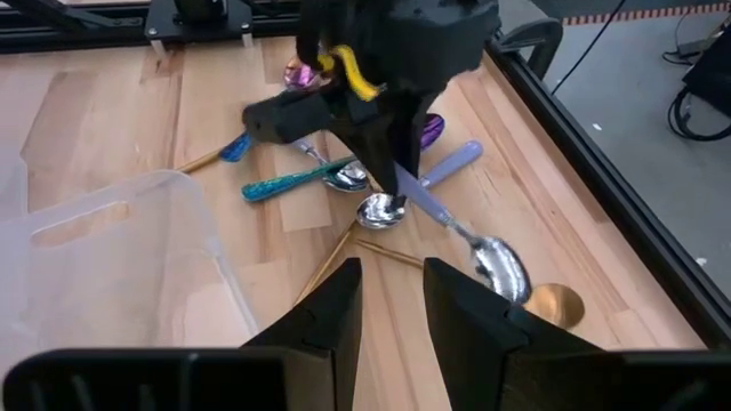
Nudging the gold spoon bowl at pixel (554, 307) so it sits nearer the image's vertical centre line means moving it which way, left or right?
left
From the camera's view, which way would the teal-handled spoon at pixel (291, 184) have to be slid to move it away from the gripper, left or right?
left
Rotate the picture 90 degrees anticlockwise: which edge, bottom or top, is the gold spoon bowl at pixel (554, 307) now closer to?
top
